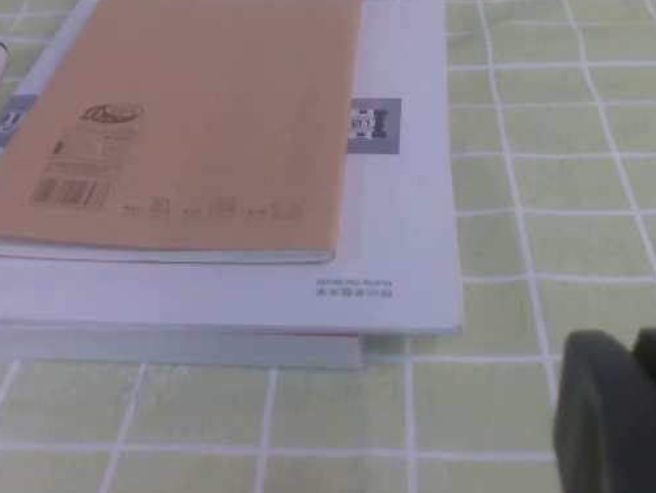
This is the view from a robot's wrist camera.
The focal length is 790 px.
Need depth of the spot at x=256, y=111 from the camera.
~13.8 inches

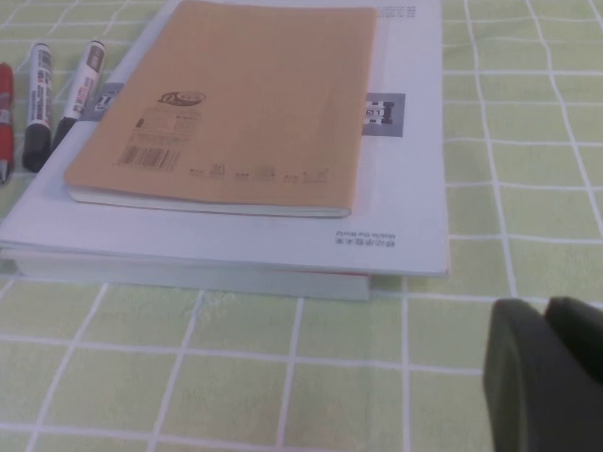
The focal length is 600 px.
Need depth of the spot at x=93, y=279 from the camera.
~11.6 inches

